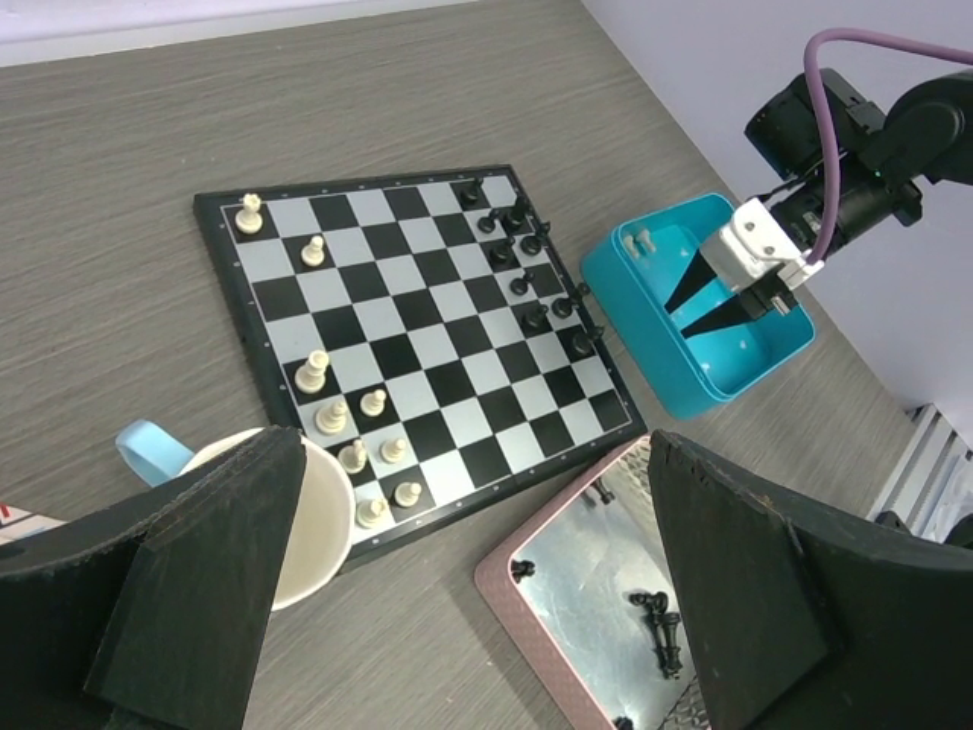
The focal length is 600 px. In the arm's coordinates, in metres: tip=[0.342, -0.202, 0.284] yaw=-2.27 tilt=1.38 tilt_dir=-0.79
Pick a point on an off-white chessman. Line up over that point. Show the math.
Off-white chessman: at (332, 417)
Going straight down, the gripper lands at: (346, 552)
Offset right in the picture ≈ -0.002 m
Offset up in the picture ≈ 0.099 m
Picture right, in the arm's axes = (cos(yaw), sin(yaw)) = (cos(-2.27), sin(-2.27)) = (-0.644, -0.765)
Picture up, in the arm's axes = (-sin(yaw), cos(yaw)) = (0.765, -0.644)
Move = offset right × picture right + offset up × picture up = -0.002 × (-0.644, -0.765) + 0.099 × (0.765, -0.644) = (0.077, -0.062) m
New position = tip + move = (0.342, -0.202) + (0.077, -0.062) = (0.419, -0.264) m
Length of the move = √(0.077² + (-0.062)²) = 0.099 m
Lined up before the move (within 0.02 m)? 0.099 ≥ 0.02, so no
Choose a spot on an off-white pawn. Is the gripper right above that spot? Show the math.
Off-white pawn: at (312, 254)
Going straight down, the gripper lands at: (346, 552)
Offset right in the picture ≈ -0.031 m
Offset up in the picture ≈ 0.221 m
Picture right, in the arm's axes = (cos(yaw), sin(yaw)) = (cos(-2.27), sin(-2.27)) = (-0.644, -0.765)
Picture up, in the arm's axes = (-sin(yaw), cos(yaw)) = (0.765, -0.644)
Move = offset right × picture right + offset up × picture up = -0.031 × (-0.644, -0.765) + 0.221 × (0.765, -0.644) = (0.189, -0.119) m
New position = tip + move = (0.342, -0.202) + (0.189, -0.119) = (0.531, -0.321) m
Length of the move = √(0.189² + (-0.119)²) = 0.223 m
Lined up (within 0.02 m)? 0.223 ≥ 0.02, so no
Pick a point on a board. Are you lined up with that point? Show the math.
Board: at (497, 409)
Going straight down, the gripper lands at: (346, 552)
Offset right in the picture ≈ 0.121 m
Offset up in the picture ≈ 0.129 m
Picture right, in the arm's axes = (cos(yaw), sin(yaw)) = (cos(-2.27), sin(-2.27)) = (-0.644, -0.765)
Picture up, in the arm's axes = (-sin(yaw), cos(yaw)) = (0.765, -0.644)
Move = offset right × picture right + offset up × picture up = 0.121 × (-0.644, -0.765) + 0.129 × (0.765, -0.644) = (0.021, -0.176) m
New position = tip + move = (0.342, -0.202) + (0.021, -0.176) = (0.363, -0.378) m
Length of the move = √(0.021² + (-0.176)²) = 0.177 m
Lined up (within 0.02 m)? 0.177 ≥ 0.02, so no
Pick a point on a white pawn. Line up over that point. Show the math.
White pawn: at (248, 216)
Going straight down, the gripper lands at: (346, 552)
Offset right in the picture ≈ -0.078 m
Offset up in the picture ≈ 0.240 m
Picture right, in the arm's axes = (cos(yaw), sin(yaw)) = (cos(-2.27), sin(-2.27)) = (-0.644, -0.765)
Picture up, in the arm's axes = (-sin(yaw), cos(yaw)) = (0.765, -0.644)
Move = offset right × picture right + offset up × picture up = -0.078 × (-0.644, -0.765) + 0.240 × (0.765, -0.644) = (0.234, -0.095) m
New position = tip + move = (0.342, -0.202) + (0.234, -0.095) = (0.576, -0.297) m
Length of the move = √(0.234² + (-0.095)²) = 0.253 m
Lined up before the move (within 0.02 m)? 0.253 ≥ 0.02, so no
